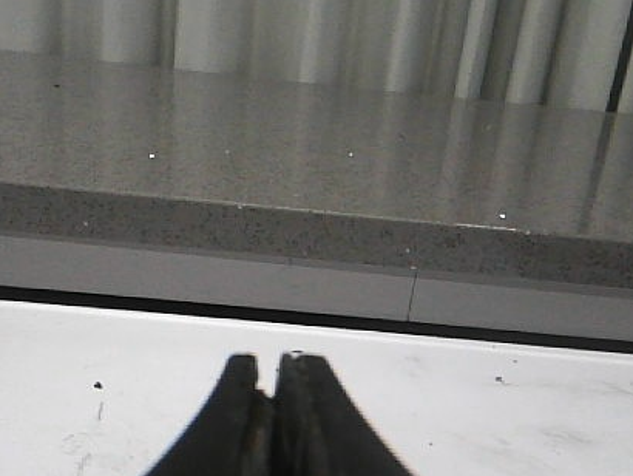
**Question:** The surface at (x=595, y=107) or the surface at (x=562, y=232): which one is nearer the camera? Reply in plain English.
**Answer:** The closer one is the surface at (x=562, y=232).

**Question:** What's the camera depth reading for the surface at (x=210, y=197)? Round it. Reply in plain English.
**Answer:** Roughly 57 cm.

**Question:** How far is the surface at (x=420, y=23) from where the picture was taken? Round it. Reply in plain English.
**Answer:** The depth is 108 cm.

